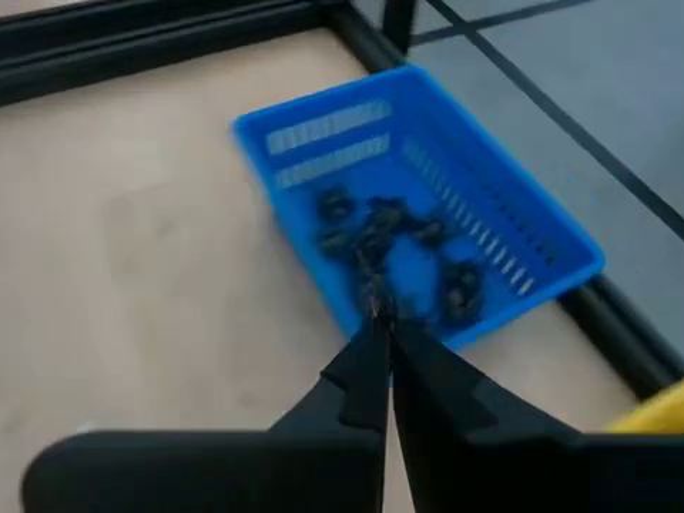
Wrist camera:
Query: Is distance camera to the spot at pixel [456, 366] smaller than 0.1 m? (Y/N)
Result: Y
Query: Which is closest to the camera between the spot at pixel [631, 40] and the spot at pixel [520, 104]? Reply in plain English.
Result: The closer one is the spot at pixel [520, 104].
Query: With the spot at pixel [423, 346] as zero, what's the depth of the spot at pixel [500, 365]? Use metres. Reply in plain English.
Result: Something like 0.141 m.
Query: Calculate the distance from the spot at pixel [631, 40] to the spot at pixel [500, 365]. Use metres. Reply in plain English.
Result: Around 2.292 m.
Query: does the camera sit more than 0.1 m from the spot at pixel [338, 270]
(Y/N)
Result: Y
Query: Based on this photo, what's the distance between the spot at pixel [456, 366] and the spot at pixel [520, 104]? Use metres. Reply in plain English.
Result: It comes to 1.817 m.
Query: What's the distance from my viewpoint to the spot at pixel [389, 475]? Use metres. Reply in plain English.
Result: It's roughly 0.199 m from the lens.
